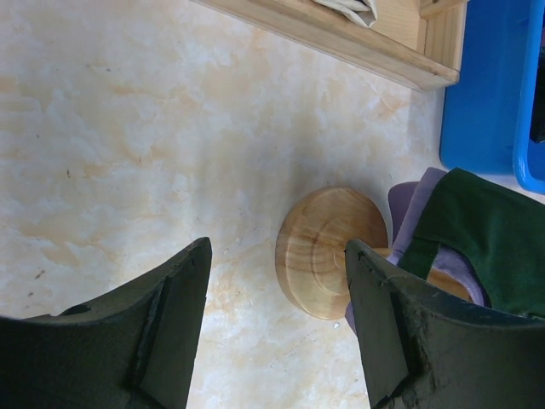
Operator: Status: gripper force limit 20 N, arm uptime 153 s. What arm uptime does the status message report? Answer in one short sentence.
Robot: The arm uptime is 153 s.
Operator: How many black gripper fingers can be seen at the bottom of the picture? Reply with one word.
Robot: Two
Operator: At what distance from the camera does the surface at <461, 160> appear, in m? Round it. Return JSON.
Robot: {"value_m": 0.46}
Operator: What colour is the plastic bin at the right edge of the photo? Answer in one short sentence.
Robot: The plastic bin is blue.
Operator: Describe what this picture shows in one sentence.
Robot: Black gripper fingers reach over a pale marbled surface toward a round wooden object and some green and purple fabric, with a wooden box and a blue bin near the top right.
